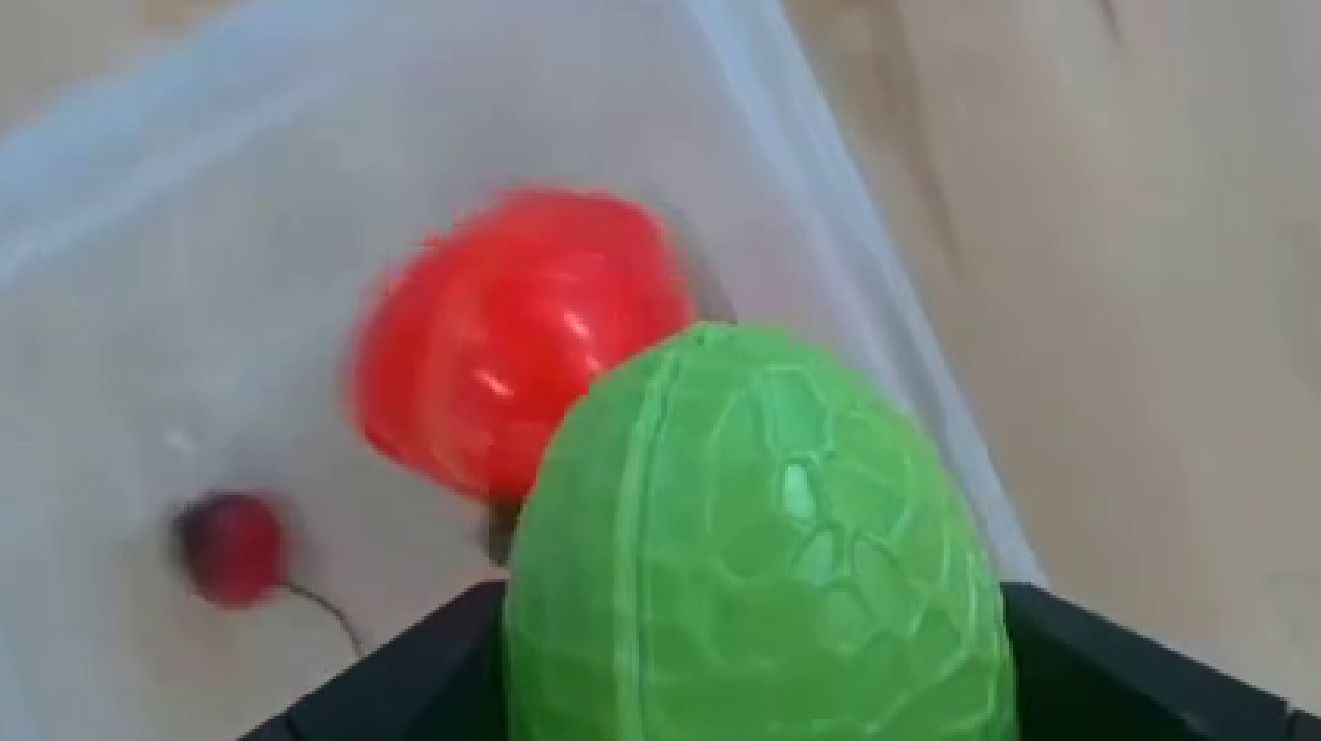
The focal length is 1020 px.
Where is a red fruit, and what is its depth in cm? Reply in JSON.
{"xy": [521, 334], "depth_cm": 15.3}
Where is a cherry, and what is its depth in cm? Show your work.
Location: (228, 546)
Edges: (207, 496), (258, 599)
Apparent span = sqrt((258 - 207)^2 + (599 - 496)^2) = 115 px
Actual span ≈ 2.3 cm
Distance from the camera = focal length * actual span / apparent span = 1020 * 2.3 / 115 = 20.4 cm
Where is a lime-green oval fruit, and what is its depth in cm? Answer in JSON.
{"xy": [761, 661], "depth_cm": 7.7}
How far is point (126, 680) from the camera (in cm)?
22.5
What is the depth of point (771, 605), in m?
0.08
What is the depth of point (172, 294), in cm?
22.4
